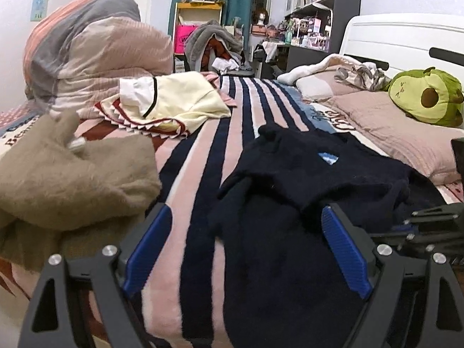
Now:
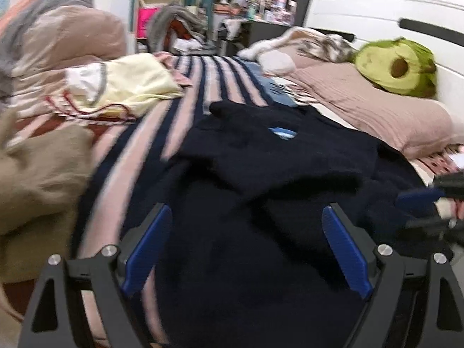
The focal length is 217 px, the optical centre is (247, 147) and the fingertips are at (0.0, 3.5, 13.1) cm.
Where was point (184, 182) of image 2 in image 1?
[247, 197]
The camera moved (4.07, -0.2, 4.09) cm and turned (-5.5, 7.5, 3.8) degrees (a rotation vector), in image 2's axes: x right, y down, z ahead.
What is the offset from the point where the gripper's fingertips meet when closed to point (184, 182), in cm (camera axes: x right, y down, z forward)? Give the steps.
In image 1: (247, 197)
Lens distortion: too large to triangulate
Depth by eye ~ 24.6 cm
Right of the camera ~ -7.5 cm
Down from the camera ~ 4.2 cm
Offset = (right, down, depth) - fingertips = (-7.5, 4.2, 24.6) - (0.0, 3.5, 13.1) = (-7.5, 0.7, 11.5) cm
Would the fingertips close on that exact spot? no
